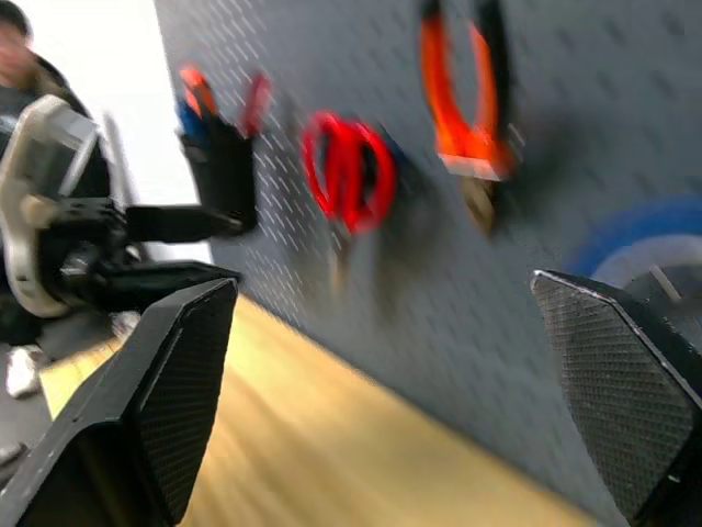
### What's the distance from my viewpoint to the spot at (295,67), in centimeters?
The spot at (295,67) sits about 42.0 cm away.

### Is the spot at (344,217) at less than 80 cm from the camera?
yes

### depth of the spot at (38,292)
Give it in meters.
Maybe 0.230 m.

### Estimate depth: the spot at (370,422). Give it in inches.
About 16.9 in from the camera.

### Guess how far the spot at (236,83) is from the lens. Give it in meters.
That's 0.519 m.

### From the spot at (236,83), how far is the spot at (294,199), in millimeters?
Around 160 mm, point to point.

